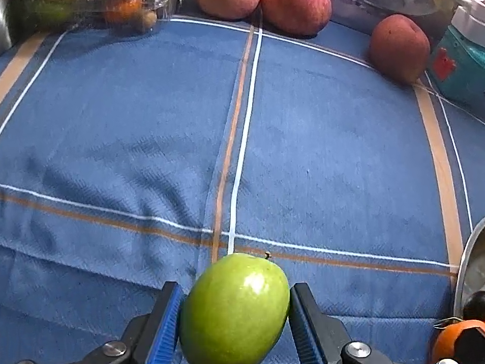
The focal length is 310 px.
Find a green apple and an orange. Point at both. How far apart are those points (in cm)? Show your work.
Green apple: at (236, 307), depth ≈ 9.8 cm
Orange: at (445, 343), depth ≈ 10.7 cm
Difference across the image ≈ 10.0 cm
Depth difference = 10.7 − 9.8 = 0.9 cm
Total distance = √(difference across the image² + depth difference²) = √(10.0² + 0.9²) = 10.0 cm
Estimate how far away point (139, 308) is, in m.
0.17
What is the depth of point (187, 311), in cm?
10.3
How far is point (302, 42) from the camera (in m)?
0.30
